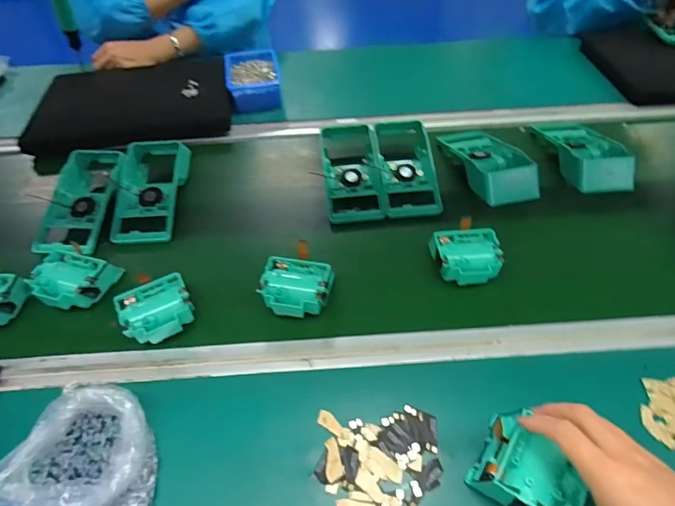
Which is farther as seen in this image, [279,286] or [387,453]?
[279,286]

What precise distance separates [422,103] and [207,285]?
960mm

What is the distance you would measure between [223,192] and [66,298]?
0.272 metres

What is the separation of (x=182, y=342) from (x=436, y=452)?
0.291 m

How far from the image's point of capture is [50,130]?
2.457 feet

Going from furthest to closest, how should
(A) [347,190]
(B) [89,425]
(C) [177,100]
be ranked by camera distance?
1. (C) [177,100]
2. (A) [347,190]
3. (B) [89,425]

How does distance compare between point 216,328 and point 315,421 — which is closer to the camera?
point 315,421

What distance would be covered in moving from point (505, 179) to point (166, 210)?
1.554 feet

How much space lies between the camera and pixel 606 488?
30.0 centimetres

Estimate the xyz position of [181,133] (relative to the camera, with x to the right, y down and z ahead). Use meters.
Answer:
(-0.277, -0.213, 0.765)

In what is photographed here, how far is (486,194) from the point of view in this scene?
0.597 metres

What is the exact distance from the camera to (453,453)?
0.396 metres

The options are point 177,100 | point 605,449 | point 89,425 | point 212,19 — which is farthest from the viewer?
point 212,19

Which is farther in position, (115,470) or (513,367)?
(513,367)

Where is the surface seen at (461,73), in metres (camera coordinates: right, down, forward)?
(0.337, -0.488, 1.168)

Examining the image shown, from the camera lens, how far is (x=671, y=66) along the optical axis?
893 millimetres

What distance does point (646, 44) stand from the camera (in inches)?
35.26

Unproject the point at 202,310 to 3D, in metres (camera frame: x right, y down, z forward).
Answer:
(-0.161, 0.068, 0.512)

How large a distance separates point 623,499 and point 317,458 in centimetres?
23.9

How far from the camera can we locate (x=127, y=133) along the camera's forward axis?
75.9 cm

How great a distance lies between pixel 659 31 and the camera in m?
0.872

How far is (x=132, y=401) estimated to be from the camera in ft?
1.335

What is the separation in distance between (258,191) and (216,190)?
0.067 meters
